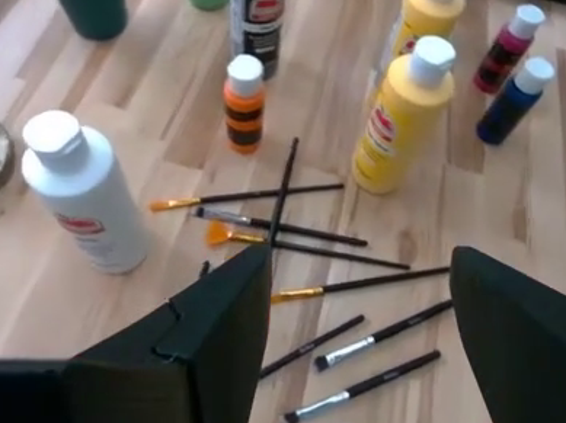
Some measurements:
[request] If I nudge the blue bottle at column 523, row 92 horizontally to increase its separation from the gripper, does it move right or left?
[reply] right
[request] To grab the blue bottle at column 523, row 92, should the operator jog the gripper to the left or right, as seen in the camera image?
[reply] right
